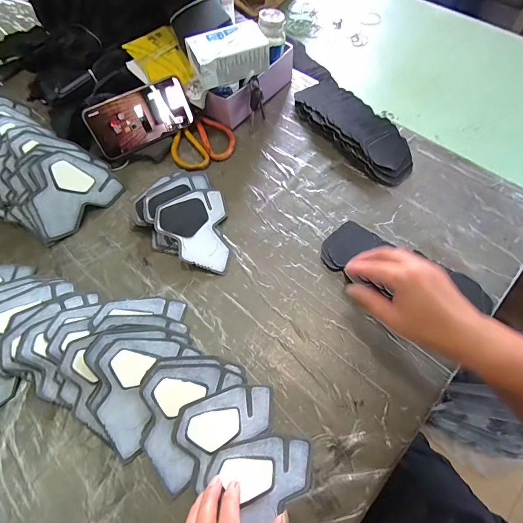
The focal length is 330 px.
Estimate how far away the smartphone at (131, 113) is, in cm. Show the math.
Opposite edges: (93, 138), (187, 99)
Physical span across the line of sight ≈ 15.9 cm
Span in the image = √((187 - 93)² + (138 - 99)²) = 102 px
Distance from the camera = focal length · physical span / span in the image = 330 · 15.9 / 102 = 51.4 cm
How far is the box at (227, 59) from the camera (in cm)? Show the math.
Opposite edges: (190, 64), (269, 42)
Physical span across the line of sight ≈ 12.1 cm
Span in the image = √((269 - 190)² + (64 - 42)²) = 82 px
Distance from the camera = focal length · physical span / span in the image = 330 · 12.1 / 82 = 48.7 cm
